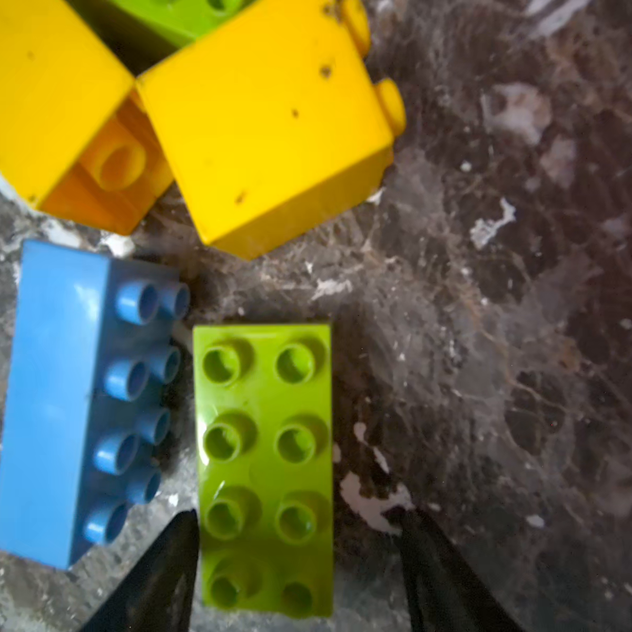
**Question:** To put the yellow brick seen at [278, 128] on the opposite side of the blue brick seen at [85, 428] in the camera's view, should it be moved right or left?
**Answer:** left

**Question:** Cutting the photo along a vertical line between the yellow brick seen at [278, 128] and the blue brick seen at [85, 428], which half, left or right, would the yellow brick seen at [278, 128] end up in?
**Answer:** right

**Question:** Ranking the objects by how close they appear to the image's bottom edge, closest first, does the blue brick seen at [85, 428] rank above the yellow brick seen at [278, 128]?
**Answer:** yes

